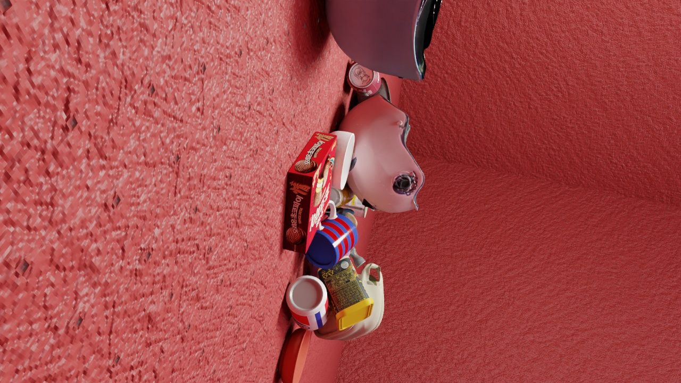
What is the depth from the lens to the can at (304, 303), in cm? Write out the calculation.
Edge pixels: (307, 275), (307, 330)
Physical size parallel to the image plane ~ 9.9 cm
Apparent size = 330 - 275 = 55 px
Focal length ~ 490 px
Depth = focal length * physical size / apparent size = 490 * 9.9 / 55 = 88.2 cm
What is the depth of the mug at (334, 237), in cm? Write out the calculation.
Edge pixels: (347, 217), (318, 267)
Physical size parallel to the image plane ~ 10.5 cm
Apparent size = sqrt((347 - 318)**2 + (267 - 217)**2) = 58 px
Depth = focal length * physical size / apparent size = 490 * 10.5 / 58 = 88.7 cm
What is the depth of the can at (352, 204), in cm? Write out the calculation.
Edge pixels: (349, 200), (365, 217)
Physical size parallel to the image plane ~ 6.0 cm
Apparent size = sqrt((365 - 349)**2 + (217 - 200)**2) = 23 px
Depth = focal length * physical size / apparent size = 490 * 6.0 / 23 = 127.8 cm
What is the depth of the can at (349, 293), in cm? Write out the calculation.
Edge pixels: (334, 265), (361, 321)
Physical size parallel to the image plane ~ 11.9 cm
Apparent size = sqrt((361 - 334)**2 + (321 - 265)**2) = 62 px
Depth = focal length * physical size / apparent size = 490 * 11.9 / 62 = 94.0 cm
